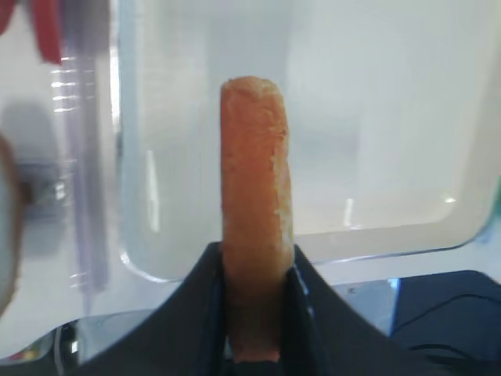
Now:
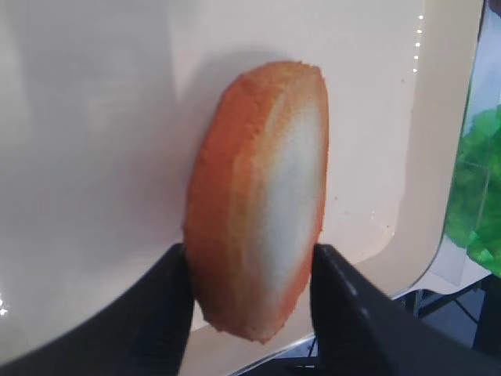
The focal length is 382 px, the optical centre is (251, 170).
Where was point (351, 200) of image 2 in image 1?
[417, 167]
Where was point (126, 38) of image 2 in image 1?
[277, 33]
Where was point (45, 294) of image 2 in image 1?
[209, 179]
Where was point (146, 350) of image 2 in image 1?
on the gripper
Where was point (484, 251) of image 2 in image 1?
out of view
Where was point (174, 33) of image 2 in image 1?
[304, 32]
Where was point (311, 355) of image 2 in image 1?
hidden
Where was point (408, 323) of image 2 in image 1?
on the gripper
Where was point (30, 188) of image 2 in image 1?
[214, 112]
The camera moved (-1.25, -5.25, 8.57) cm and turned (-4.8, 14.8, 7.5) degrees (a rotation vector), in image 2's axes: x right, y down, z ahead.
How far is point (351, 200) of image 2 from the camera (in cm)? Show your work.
Same point in image 1: (417, 167)
Lens distortion: small
Corrected for the turn = (417, 167) rotated by (4.8, -14.8, -7.5) degrees = (307, 122)
Shift in y = 122 − 200 = -78 px
Pixels from centre = 122 − 170 = -48 px
Depth = (focal length × move down − pixels from centre × move ahead) / shift = (382 × (-5.25) − (-48) × 8.57) / (-78) = (-2005.5 − (-411.36)) / (-78) = -1594.14 / (-78) = 20.4 cm
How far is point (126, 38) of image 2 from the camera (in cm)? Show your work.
Same point in image 1: (277, 33)
Lens distortion: small
Corrected for the turn = (277, 33) rotated by (4.8, -14.8, -7.5) degrees = (155, -4)
Shift in y = -4 − 38 = -42 px
Pixels from centre = -4 − 170 = -174 px
Depth = (focal length × move down − pixels from centre × move ahead) / shift = (382 × (-5.25) − (-174) × 8.57) / (-42) = (-2005.5 − (-1491.18)) / (-42) = -514.32 / (-42) = 12.2 cm
